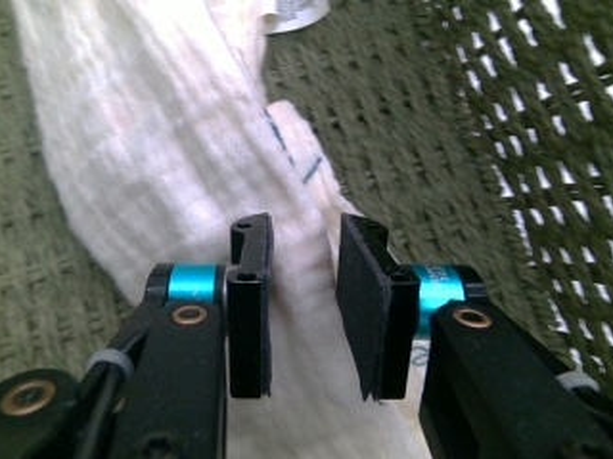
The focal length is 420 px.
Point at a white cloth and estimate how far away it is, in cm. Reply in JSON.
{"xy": [169, 159], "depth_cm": 12.0}
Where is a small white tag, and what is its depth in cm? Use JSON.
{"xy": [282, 20], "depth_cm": 16.4}
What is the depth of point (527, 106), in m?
0.131
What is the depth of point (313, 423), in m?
0.115
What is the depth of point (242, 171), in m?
0.118
